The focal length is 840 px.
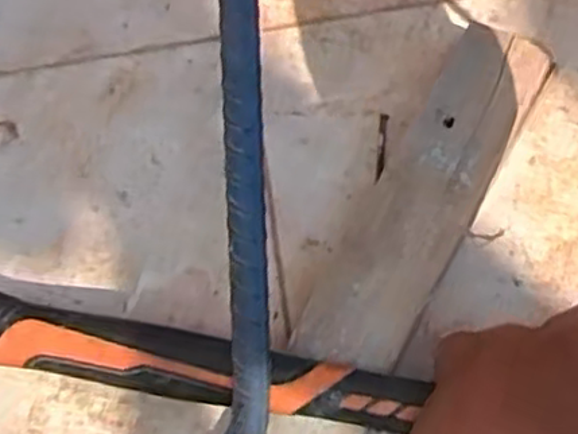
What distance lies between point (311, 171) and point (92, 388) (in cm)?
17.3

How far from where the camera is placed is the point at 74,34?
1.804 feet

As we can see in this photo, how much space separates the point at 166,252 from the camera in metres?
0.515

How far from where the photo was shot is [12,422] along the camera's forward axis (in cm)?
50.6

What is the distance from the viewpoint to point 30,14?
1.835ft

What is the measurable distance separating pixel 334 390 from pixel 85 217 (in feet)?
0.631

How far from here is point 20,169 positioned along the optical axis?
0.537 metres

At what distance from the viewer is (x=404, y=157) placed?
464 mm

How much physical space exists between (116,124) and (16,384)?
0.519ft

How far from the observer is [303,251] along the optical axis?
1.642 ft

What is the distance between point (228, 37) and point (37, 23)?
0.209m

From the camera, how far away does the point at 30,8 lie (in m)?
0.560

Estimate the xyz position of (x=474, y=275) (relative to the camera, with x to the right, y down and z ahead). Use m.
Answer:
(0.109, 0.034, 0.484)

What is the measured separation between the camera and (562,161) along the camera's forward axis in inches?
19.16

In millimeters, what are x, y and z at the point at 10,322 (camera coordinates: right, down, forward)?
(-142, 55, 480)

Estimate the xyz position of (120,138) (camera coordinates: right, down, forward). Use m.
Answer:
(-0.097, -0.048, 0.533)
